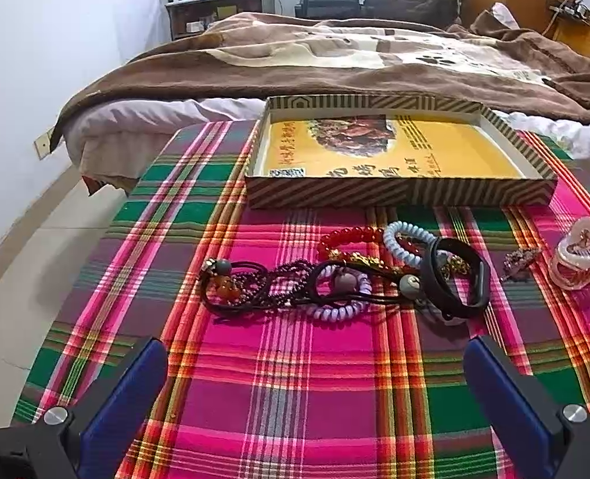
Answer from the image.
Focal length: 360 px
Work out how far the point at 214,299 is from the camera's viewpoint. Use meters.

Its depth is about 0.253 meters.

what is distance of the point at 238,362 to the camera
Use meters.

Around 0.212 meters.

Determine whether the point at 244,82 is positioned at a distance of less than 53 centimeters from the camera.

No.

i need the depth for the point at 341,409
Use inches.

Its depth is about 7.3 inches.

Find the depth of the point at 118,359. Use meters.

0.213 meters, roughly.

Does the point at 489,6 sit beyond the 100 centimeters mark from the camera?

Yes.

